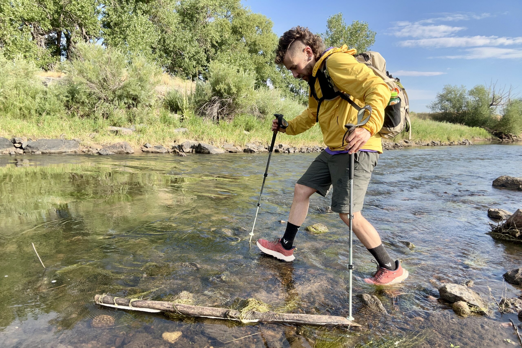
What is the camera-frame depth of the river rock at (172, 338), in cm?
232.2
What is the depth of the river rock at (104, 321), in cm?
246.3
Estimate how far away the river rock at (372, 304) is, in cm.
283.4
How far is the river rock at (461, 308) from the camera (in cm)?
275.6
